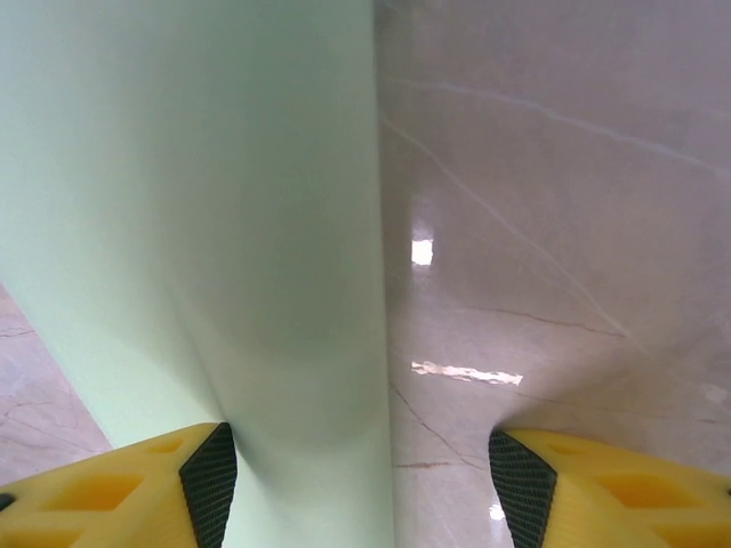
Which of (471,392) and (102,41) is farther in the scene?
(471,392)

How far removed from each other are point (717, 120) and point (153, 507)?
0.083 meters

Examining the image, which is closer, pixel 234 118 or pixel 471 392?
pixel 234 118

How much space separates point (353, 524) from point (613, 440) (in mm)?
74

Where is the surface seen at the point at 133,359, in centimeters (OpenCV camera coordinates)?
(-5.3, 2.0, 10.5)

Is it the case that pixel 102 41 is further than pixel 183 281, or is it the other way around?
pixel 183 281

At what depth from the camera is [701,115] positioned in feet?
0.158

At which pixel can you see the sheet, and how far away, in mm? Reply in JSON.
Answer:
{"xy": [206, 228], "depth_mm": 75}

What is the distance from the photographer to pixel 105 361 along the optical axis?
10.9 cm

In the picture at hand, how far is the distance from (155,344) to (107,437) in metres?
0.058

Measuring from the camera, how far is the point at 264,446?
0.361 ft

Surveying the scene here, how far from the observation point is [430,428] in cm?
9.2

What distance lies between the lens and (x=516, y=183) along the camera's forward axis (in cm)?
5.8

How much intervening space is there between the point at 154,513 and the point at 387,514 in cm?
7.4

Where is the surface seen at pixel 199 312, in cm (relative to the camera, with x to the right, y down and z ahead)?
(-3.2, 0.7, 8.9)

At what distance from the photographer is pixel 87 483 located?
0.225ft

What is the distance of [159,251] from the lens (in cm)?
8.2

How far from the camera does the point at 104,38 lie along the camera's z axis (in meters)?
0.060
